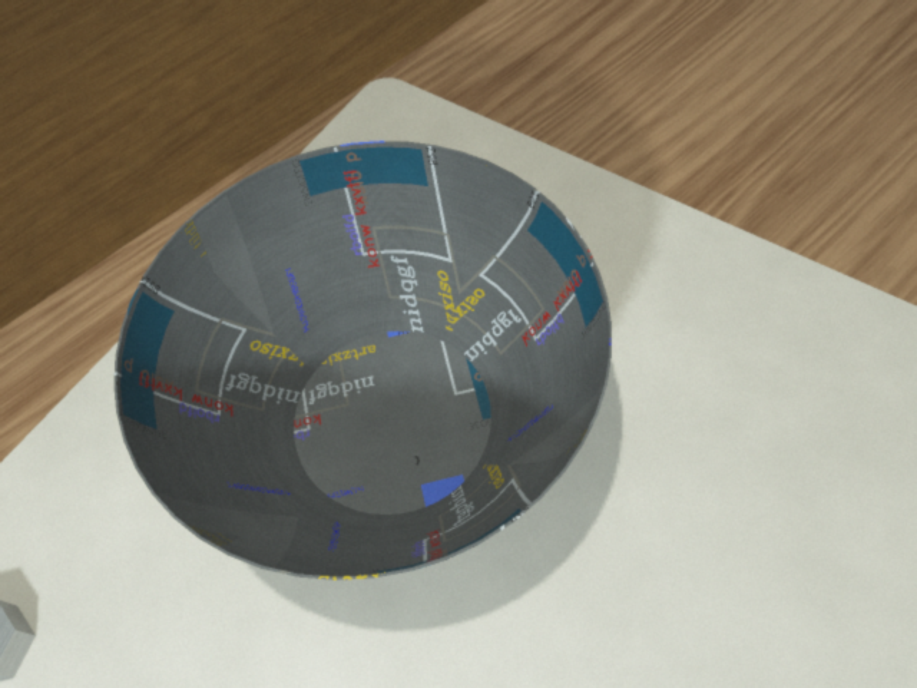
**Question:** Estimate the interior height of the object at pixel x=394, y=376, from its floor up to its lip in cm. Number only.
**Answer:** 9.1

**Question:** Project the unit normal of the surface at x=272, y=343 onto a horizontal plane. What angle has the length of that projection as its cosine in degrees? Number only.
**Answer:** 34

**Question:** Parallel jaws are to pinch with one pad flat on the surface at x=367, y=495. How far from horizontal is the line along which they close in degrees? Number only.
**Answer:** 90

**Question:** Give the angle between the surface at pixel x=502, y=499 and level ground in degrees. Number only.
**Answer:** 60

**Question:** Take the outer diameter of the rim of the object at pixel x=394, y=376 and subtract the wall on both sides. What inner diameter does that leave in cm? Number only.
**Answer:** 19.8

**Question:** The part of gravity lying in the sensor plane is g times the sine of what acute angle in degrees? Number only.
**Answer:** 29

